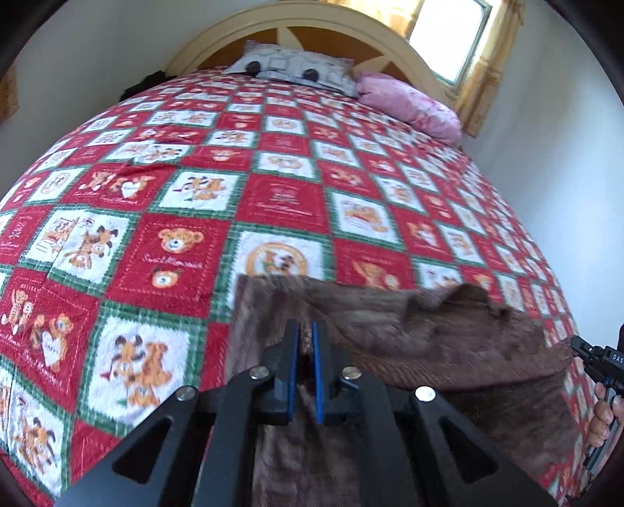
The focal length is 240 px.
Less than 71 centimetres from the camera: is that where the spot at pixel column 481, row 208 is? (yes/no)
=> yes
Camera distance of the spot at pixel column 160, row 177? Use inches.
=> 9.2 inches
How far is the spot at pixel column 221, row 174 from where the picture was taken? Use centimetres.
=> 26.0 centimetres
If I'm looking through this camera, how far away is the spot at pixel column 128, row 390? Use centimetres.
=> 10.7 centimetres
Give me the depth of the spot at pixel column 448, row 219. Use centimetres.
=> 36.4 centimetres
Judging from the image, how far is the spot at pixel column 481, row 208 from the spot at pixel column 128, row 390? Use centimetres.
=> 73.1 centimetres
